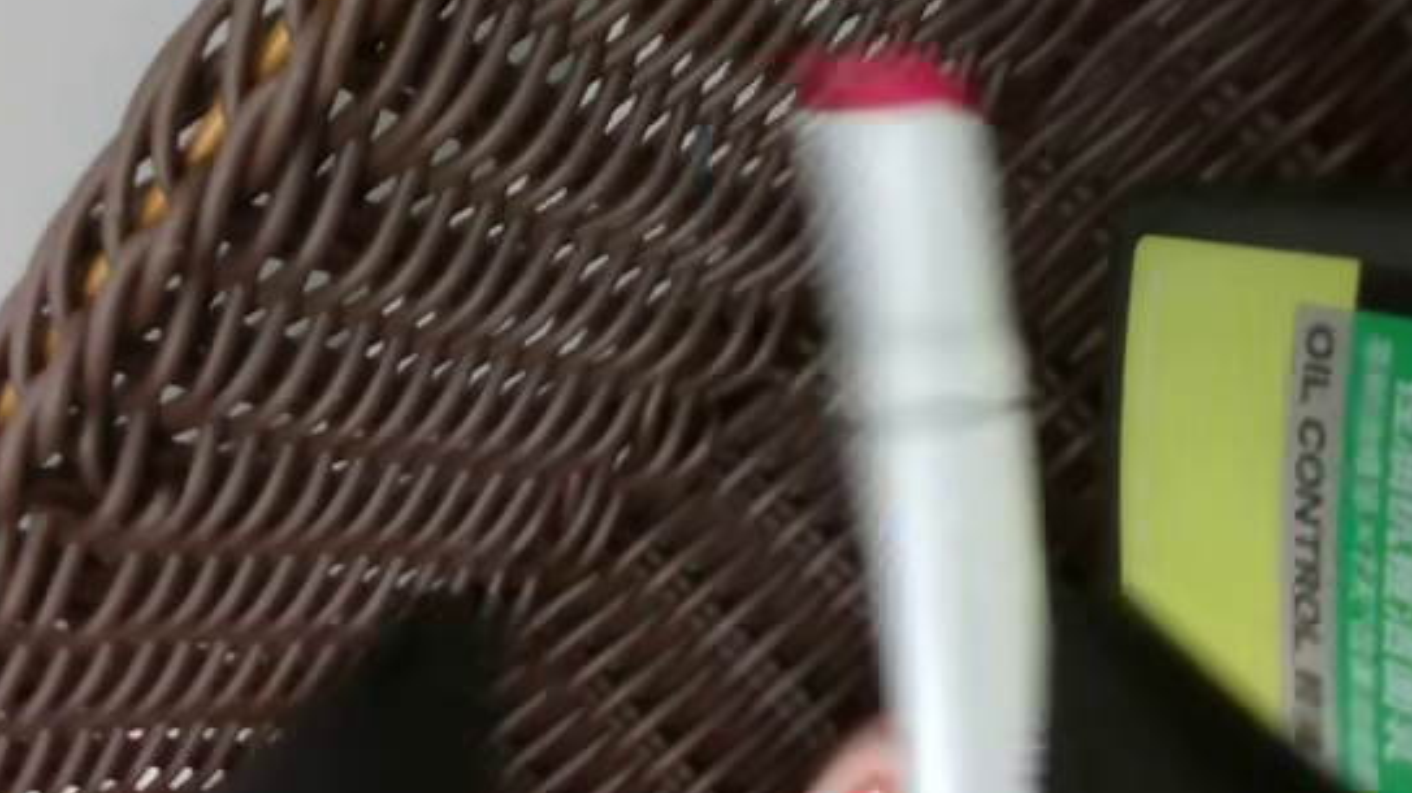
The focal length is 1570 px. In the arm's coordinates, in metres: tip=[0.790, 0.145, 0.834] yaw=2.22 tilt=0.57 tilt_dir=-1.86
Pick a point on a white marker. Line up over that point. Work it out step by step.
White marker: at (921, 409)
Going straight down, the gripper lands at: (932, 553)
Error right in the picture ~ -0.002 m
Error up in the picture ~ 0.016 m
Picture right, in the arm's axes = (cos(yaw), sin(yaw)) = (cos(2.22), sin(2.22)) = (-0.605, 0.797)
Picture up, in the arm's axes = (-sin(yaw), cos(yaw)) = (-0.797, -0.605)
Move = error right * picture right + error up * picture up = -0.002 * (-0.605, 0.797) + 0.016 * (-0.797, -0.605) = (-0.012, -0.011) m
New position = tip + move = (0.790, 0.145) + (-0.012, -0.011) = (0.778, 0.134) m
Distance to move = sqrt((-0.012)**2 + (-0.011)**2) = 0.016 m
Already lined up (within 0.02 m)? 0.016 < 0.02, so yes
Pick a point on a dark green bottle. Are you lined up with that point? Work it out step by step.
Dark green bottle: at (1337, 565)
Going straight down, the gripper lands at: (932, 553)
Error right in the picture ~ 0.041 m
Error up in the picture ~ 0.005 m
Picture right, in the arm's axes = (cos(yaw), sin(yaw)) = (cos(2.22), sin(2.22)) = (-0.605, 0.797)
Picture up, in the arm's axes = (-sin(yaw), cos(yaw)) = (-0.797, -0.605)
Move = error right * picture right + error up * picture up = 0.041 * (-0.605, 0.797) + 0.005 * (-0.797, -0.605) = (-0.029, 0.030) m
New position = tip + move = (0.790, 0.145) + (-0.029, 0.030) = (0.761, 0.175) m
Distance to move = sqrt((-0.029)**2 + 0.030**2) = 0.042 m
Lined up (within 0.02 m)? 0.042 >= 0.02, so no
